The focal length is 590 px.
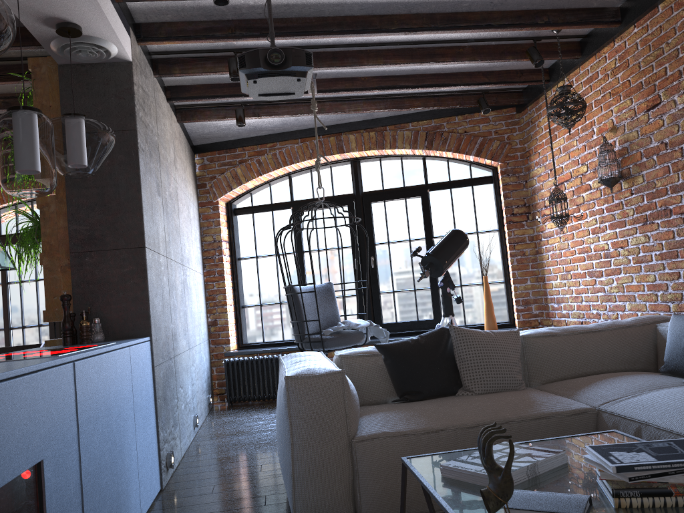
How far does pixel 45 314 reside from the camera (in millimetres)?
3374

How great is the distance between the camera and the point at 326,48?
4.20 m

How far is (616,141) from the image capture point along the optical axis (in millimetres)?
4221

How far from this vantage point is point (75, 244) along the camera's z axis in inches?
129

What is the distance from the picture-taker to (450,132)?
5.84m

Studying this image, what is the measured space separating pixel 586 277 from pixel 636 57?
5.62ft

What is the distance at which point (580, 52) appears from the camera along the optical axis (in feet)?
14.7

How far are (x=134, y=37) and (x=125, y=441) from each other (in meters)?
2.33

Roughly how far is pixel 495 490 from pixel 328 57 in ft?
11.7

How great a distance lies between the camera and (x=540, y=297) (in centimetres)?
561

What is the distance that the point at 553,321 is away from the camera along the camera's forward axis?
17.7 ft

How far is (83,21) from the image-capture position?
2895mm

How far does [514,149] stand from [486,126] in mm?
356

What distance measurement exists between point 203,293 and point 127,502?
3569 mm

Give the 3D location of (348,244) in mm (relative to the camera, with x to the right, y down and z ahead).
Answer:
(473, -1157, 44107)

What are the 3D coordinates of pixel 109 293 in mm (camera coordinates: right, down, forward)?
(-1284, 184, 3276)

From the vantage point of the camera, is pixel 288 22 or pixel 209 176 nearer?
pixel 288 22

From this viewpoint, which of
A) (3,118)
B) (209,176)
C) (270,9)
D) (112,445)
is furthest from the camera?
(209,176)

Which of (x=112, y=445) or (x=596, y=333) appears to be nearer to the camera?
(x=112, y=445)

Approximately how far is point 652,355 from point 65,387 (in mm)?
3059

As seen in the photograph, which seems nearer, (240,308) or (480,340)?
(480,340)

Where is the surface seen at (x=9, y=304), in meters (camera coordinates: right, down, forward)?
(-3.80, 0.51, 6.77)

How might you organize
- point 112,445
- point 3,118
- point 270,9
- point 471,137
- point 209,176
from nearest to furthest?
1. point 3,118
2. point 112,445
3. point 270,9
4. point 471,137
5. point 209,176
